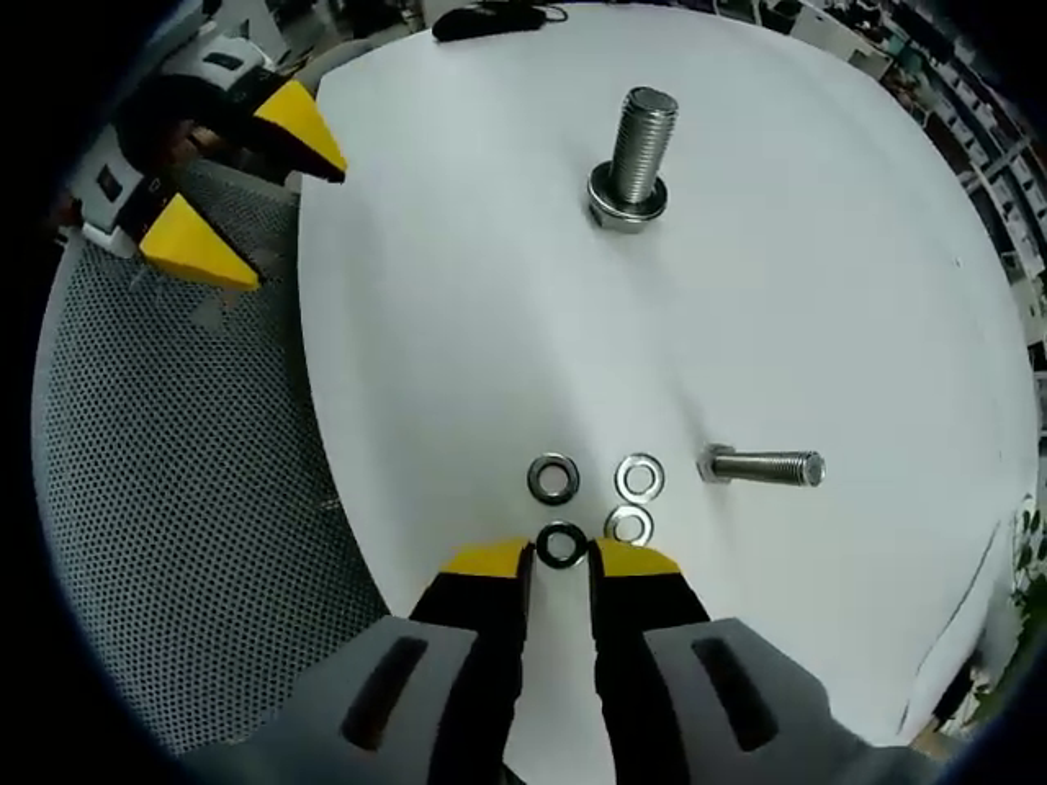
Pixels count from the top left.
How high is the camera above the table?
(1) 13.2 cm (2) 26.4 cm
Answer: (1) 13.2 cm
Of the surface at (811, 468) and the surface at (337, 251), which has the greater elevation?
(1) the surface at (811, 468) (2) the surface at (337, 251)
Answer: (1) the surface at (811, 468)
